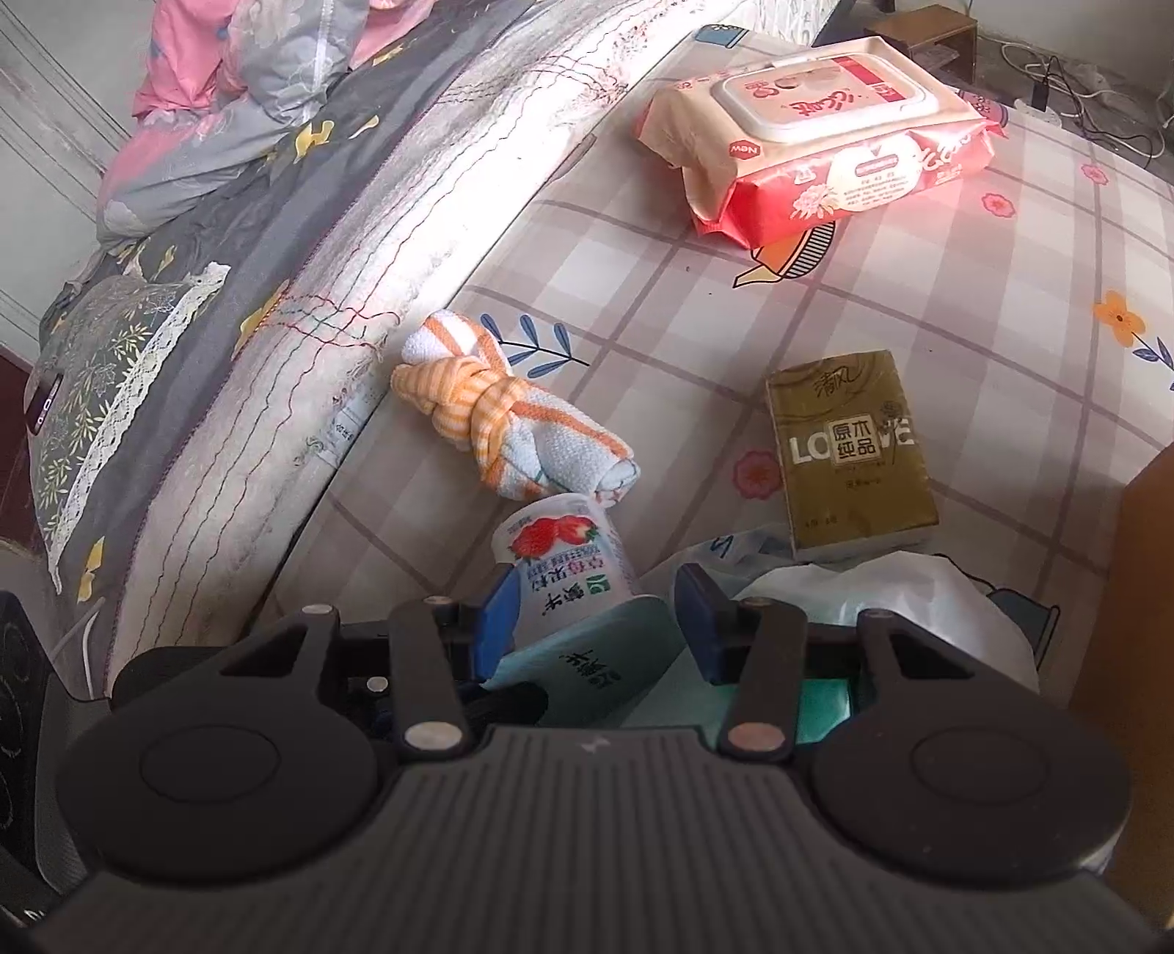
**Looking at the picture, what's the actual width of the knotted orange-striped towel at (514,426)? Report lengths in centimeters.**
Around 4.2 centimeters

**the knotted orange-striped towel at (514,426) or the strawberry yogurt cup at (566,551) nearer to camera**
The strawberry yogurt cup

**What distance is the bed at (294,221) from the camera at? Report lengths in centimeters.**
Around 36.8 centimeters

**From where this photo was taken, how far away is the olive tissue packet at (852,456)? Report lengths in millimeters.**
Around 182 millimeters

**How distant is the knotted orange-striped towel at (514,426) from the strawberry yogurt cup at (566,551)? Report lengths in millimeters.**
Around 63 millimeters

